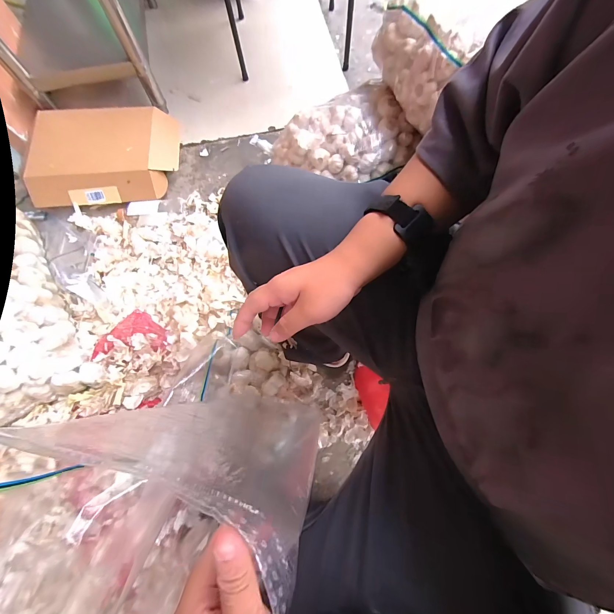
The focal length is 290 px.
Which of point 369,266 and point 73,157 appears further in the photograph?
point 73,157

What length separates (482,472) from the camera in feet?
0.64

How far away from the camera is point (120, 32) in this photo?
2.721 feet

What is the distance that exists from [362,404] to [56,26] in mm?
1696

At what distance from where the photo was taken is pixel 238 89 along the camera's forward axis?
109.0cm

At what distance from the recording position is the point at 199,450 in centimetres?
56.3

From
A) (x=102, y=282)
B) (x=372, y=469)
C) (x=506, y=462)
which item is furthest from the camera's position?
(x=102, y=282)

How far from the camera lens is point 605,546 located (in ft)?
0.44

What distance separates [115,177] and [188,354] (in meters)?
0.59

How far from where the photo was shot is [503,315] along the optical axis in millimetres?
198

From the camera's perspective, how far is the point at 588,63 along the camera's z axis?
0.15m

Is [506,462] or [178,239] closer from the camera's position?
[506,462]

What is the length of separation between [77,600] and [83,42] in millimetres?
1737

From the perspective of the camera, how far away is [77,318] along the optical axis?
2.532 feet

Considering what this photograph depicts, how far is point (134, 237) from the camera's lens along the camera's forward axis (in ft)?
2.85

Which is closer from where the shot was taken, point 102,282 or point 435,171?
point 435,171

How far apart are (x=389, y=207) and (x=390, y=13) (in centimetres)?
65.7

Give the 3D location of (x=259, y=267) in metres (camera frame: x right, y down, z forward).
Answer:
(-0.064, -0.053, 0.391)

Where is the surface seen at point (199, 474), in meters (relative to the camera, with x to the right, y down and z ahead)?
(-0.190, 0.296, 0.518)

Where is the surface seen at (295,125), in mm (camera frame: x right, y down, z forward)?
(-32, -479, 772)

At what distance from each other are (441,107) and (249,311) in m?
0.28

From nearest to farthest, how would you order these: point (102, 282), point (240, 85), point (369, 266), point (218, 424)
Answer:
point (369, 266)
point (218, 424)
point (102, 282)
point (240, 85)

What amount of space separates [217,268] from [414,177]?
63.4 centimetres
